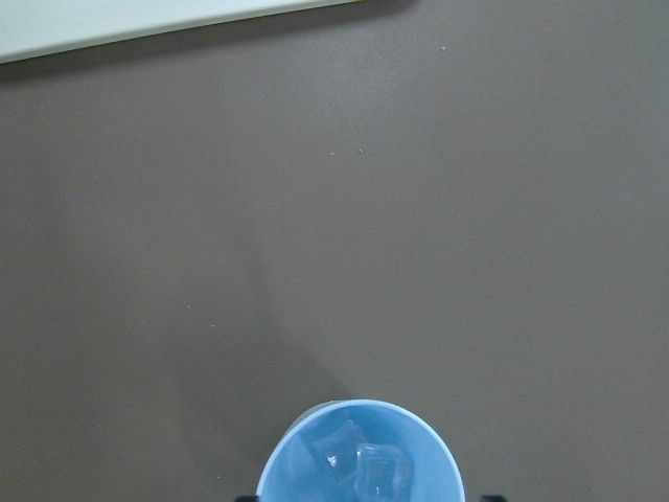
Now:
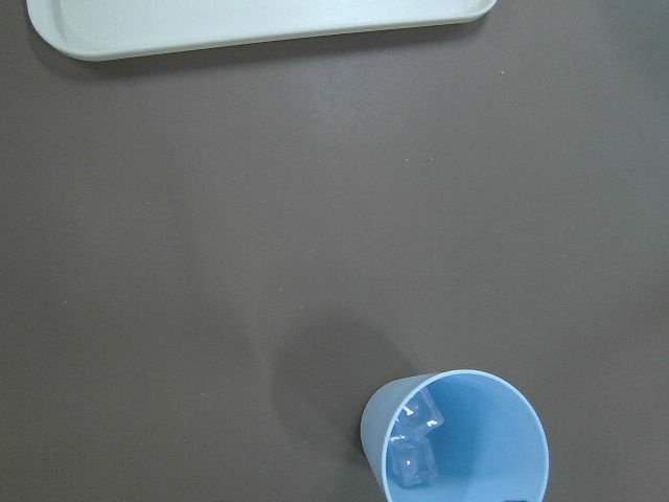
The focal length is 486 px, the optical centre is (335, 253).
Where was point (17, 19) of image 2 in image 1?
out of view
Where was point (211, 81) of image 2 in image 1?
[112, 78]
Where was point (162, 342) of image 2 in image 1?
[55, 369]
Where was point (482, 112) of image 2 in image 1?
[423, 94]
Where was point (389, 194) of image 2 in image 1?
[314, 192]
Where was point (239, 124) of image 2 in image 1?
[143, 124]
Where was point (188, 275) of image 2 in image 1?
[85, 294]
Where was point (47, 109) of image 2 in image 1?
out of view
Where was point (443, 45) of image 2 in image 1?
[377, 22]
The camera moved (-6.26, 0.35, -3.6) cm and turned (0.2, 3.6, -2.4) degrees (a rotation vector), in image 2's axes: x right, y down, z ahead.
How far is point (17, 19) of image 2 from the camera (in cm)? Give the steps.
In image 1: out of view, so can't triangulate
Depth by eye ≈ 28.8 cm
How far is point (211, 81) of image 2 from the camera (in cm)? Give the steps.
In image 1: (112, 78)
Lens distortion: small
With the camera's turn undone = (112, 78) rotated by (-0.2, -3.6, 2.4) degrees = (82, 64)
Parallax in x = 82 − 211 = -129 px
Pixels from centre = 82 − 335 = -253 px
Depth = (focal length × move right − pixels from centre × move ahead) / parallax = (486 × (-6.26) − (-253) × (-3.6)) / (-129) = (-3042.36 − 910.8) / (-129) = -3953.16 / (-129) = 30.6 cm
